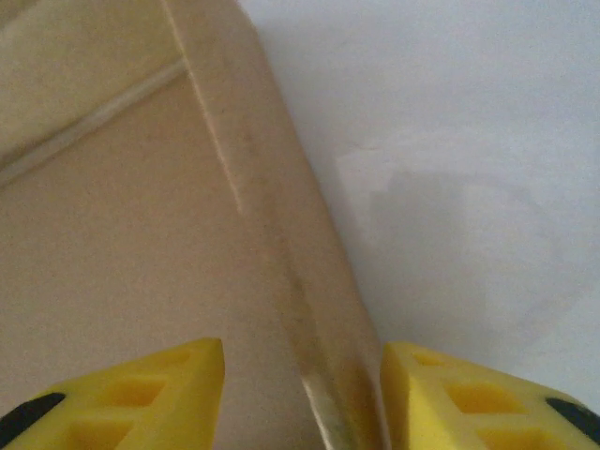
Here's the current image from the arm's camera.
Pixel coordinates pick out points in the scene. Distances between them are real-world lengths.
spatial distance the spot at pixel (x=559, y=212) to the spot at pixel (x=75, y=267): 7.0 inches
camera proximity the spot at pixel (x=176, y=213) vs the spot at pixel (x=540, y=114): the spot at pixel (x=540, y=114)
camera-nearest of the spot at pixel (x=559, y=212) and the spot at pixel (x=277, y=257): the spot at pixel (x=277, y=257)
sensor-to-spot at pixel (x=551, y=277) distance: 4.2 inches
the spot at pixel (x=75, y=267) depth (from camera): 6.1 inches
